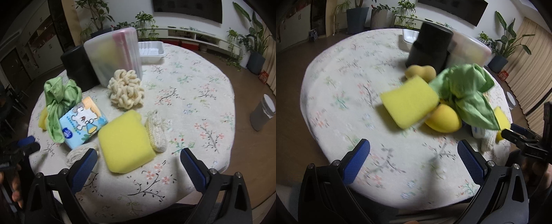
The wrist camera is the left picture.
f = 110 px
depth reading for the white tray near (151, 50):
35.4 cm
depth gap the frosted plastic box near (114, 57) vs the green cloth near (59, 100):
3.9 cm
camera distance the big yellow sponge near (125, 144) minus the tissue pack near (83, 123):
-2.5 cm
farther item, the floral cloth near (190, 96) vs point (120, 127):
the floral cloth near (190, 96)
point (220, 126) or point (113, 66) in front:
point (220, 126)
